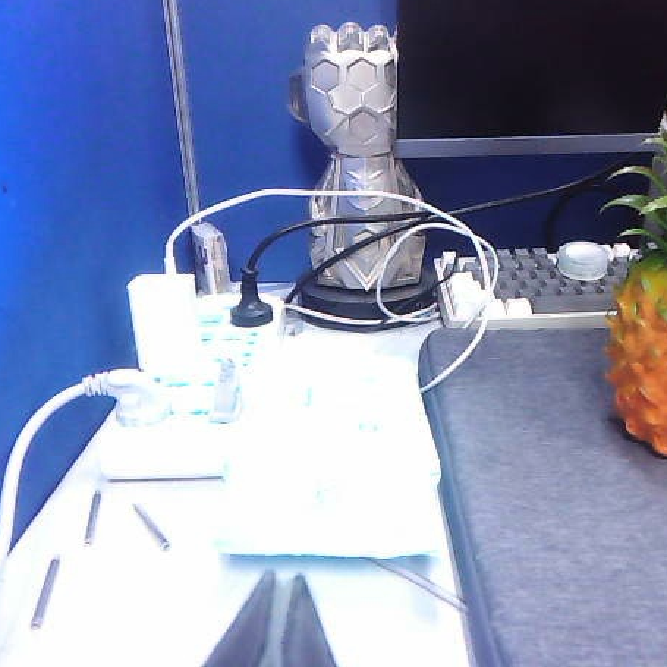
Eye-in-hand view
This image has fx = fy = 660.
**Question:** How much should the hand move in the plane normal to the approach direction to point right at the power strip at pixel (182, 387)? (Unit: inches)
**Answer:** You'd move 4.4 inches left and 7.5 inches down.

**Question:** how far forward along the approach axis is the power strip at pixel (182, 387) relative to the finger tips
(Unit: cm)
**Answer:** 32.1 centimetres along the approach axis.

